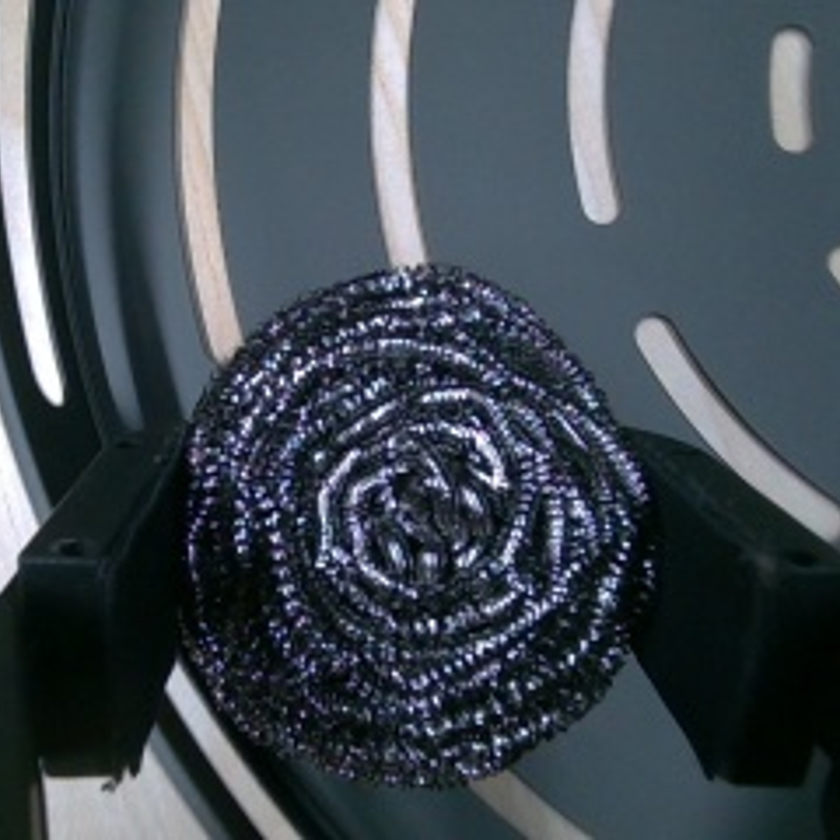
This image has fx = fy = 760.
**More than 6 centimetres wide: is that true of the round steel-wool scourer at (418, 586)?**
Nope

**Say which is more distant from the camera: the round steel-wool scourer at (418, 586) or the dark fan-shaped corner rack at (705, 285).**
The dark fan-shaped corner rack is farther.

